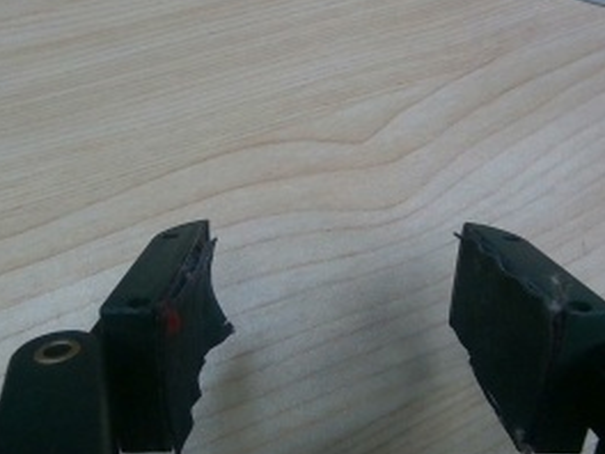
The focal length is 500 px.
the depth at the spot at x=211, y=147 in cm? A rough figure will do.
It's roughly 15 cm from the lens.
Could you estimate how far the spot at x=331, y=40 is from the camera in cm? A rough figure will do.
It's 18 cm away.
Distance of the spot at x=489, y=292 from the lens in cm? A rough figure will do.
Roughly 9 cm.
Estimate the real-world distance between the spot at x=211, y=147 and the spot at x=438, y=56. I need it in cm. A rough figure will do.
approx 8 cm
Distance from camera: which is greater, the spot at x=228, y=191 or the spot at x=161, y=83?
The spot at x=161, y=83 is farther.
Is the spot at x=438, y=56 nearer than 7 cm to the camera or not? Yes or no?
no
